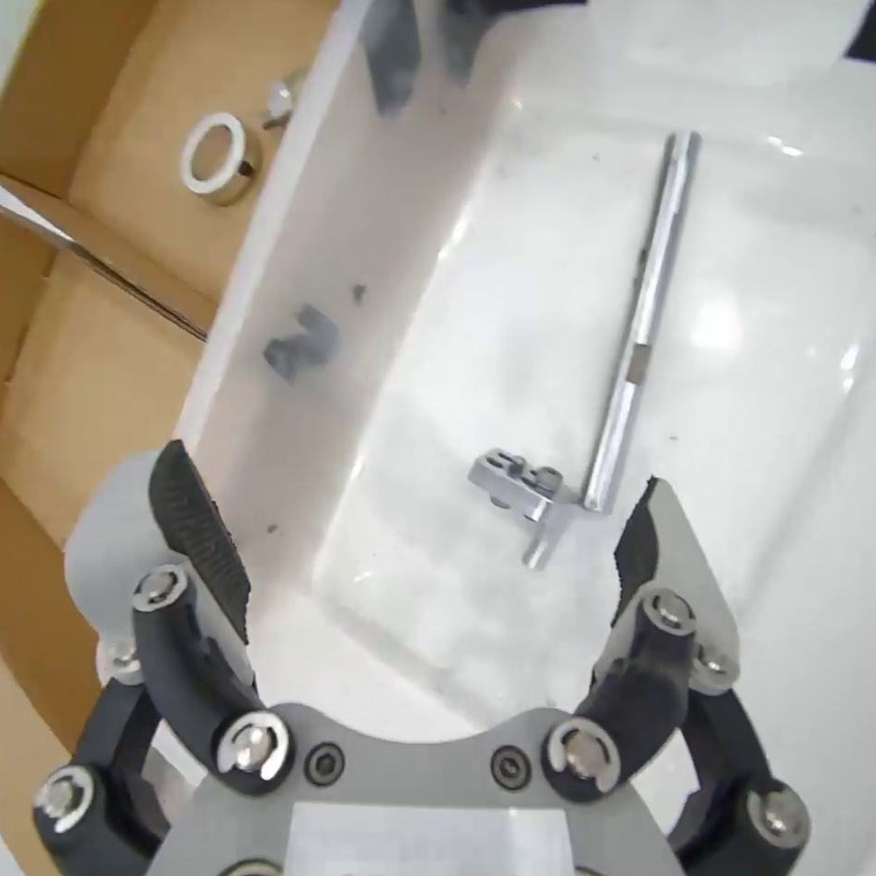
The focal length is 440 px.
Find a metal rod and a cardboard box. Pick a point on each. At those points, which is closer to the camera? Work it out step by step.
Metal rod: at (679, 164), depth ≈ 17.0 cm
Cardboard box: at (46, 369), depth ≈ 33.4 cm
Comparison: 17.0 < 33.4
Closer: metal rod
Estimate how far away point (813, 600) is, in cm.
15.1
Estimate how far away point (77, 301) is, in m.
0.320
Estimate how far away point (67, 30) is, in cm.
27.8
